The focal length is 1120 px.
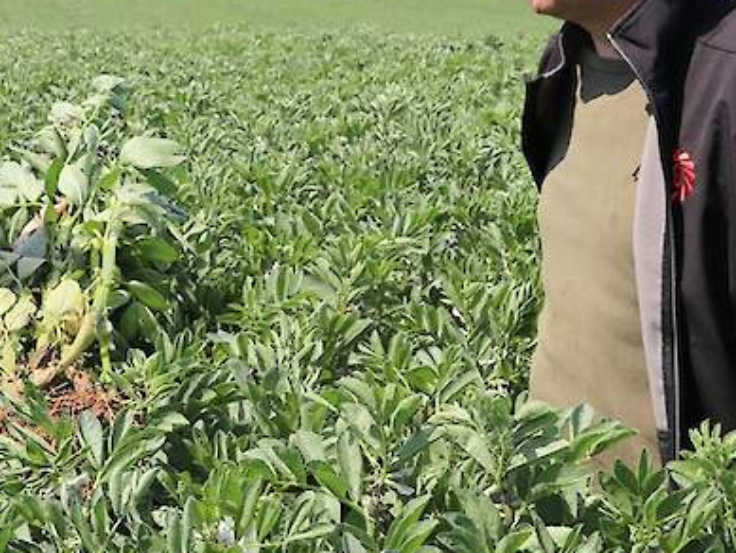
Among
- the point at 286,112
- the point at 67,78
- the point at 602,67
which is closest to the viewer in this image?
the point at 602,67

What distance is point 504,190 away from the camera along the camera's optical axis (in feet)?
17.5

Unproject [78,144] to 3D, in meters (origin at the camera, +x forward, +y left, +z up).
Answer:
(3.20, 0.85, 0.38)

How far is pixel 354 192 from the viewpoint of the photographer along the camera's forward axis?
5.01 metres

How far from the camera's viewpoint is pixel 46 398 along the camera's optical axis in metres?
2.55

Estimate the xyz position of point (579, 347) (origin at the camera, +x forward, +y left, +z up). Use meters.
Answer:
(2.85, -0.52, -0.17)

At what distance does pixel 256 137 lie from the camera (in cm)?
686

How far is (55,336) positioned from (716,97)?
1.58m

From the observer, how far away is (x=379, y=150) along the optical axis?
21.0 ft

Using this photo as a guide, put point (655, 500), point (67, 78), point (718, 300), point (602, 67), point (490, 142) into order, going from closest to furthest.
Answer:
point (655, 500) → point (718, 300) → point (602, 67) → point (490, 142) → point (67, 78)

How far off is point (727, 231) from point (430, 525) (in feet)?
3.42

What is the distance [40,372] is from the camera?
2615mm

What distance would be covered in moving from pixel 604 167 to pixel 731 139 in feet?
1.70

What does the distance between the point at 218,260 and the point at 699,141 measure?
1.70 metres

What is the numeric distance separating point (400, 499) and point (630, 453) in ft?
3.23

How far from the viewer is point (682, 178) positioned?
2.42 m

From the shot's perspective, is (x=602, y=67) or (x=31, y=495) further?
(x=602, y=67)

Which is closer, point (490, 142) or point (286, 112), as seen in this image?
point (490, 142)

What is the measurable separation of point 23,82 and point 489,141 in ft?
22.1

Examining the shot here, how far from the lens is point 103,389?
2550 millimetres

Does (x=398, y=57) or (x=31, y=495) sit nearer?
(x=31, y=495)

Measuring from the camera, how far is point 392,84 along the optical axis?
11665 mm

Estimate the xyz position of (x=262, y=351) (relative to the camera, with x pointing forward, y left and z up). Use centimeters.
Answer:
(268, 25, -18)
